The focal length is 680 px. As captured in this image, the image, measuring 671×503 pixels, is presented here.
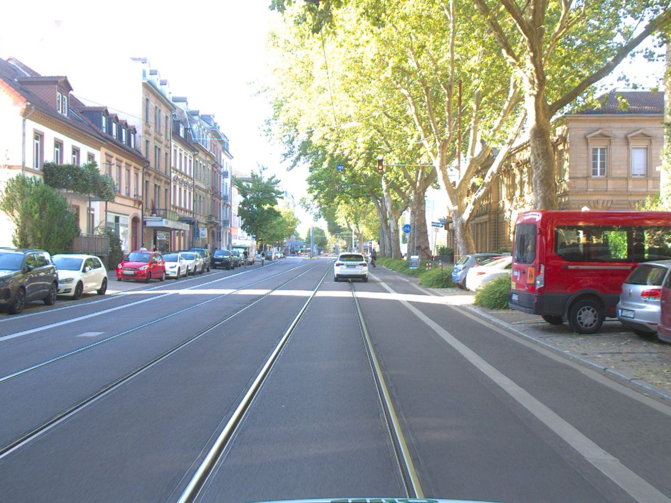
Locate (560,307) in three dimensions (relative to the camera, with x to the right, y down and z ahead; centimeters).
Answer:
(464, 110, 1391)

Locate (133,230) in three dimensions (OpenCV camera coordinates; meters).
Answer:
(-16.14, -1.63, 54.49)

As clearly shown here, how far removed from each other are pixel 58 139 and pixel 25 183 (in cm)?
569

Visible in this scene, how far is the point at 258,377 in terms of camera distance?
8.26 metres

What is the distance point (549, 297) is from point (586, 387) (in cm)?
580

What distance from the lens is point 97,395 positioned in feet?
24.1

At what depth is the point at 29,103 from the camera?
3351 centimetres

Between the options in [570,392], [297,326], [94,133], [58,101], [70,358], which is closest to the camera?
[570,392]

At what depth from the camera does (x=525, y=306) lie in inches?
575

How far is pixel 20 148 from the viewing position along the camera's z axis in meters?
33.6

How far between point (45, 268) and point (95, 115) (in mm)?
28558

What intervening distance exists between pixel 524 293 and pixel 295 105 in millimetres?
34278

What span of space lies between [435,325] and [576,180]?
116 feet

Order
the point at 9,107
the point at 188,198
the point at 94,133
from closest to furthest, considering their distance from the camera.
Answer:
the point at 9,107 < the point at 94,133 < the point at 188,198

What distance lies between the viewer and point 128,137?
53.4 meters

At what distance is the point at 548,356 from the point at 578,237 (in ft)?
12.7

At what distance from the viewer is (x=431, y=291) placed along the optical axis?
92.6ft

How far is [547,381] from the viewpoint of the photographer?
340 inches

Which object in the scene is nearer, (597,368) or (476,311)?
(597,368)

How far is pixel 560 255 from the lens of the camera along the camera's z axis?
46.3 feet

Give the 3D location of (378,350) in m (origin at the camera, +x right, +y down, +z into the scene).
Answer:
(0.68, 1.49, 10.66)

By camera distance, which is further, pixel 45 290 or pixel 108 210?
pixel 108 210

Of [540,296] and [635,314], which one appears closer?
[635,314]
